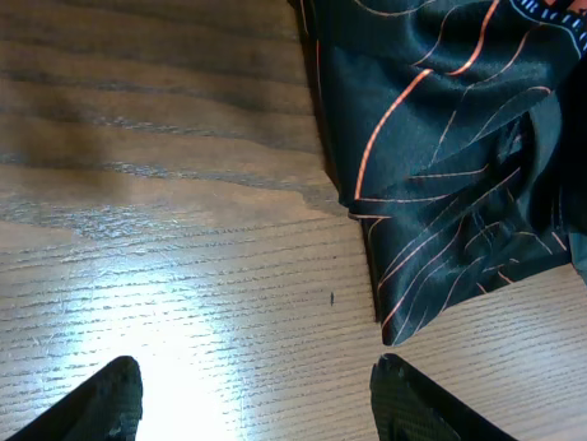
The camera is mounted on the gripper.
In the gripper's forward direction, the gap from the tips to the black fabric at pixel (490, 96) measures 3.2 inches.
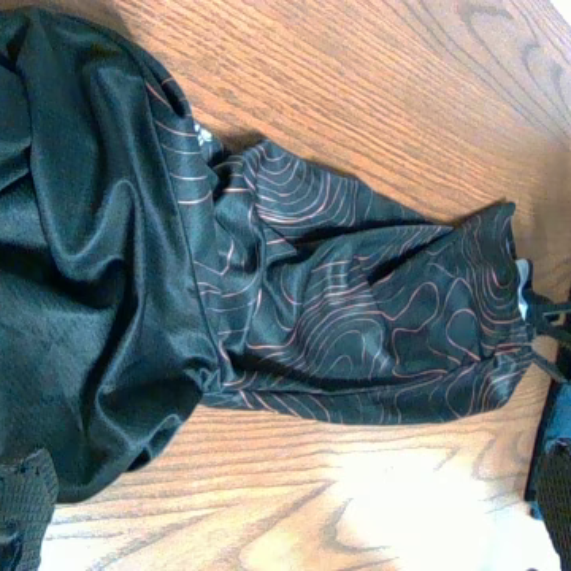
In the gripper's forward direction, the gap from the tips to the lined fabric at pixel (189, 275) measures 6.3 inches.
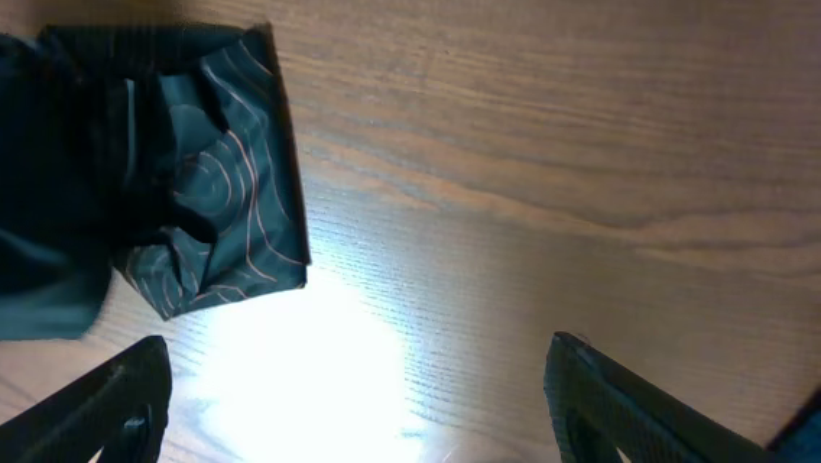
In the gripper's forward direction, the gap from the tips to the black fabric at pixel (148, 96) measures 10.8 inches.
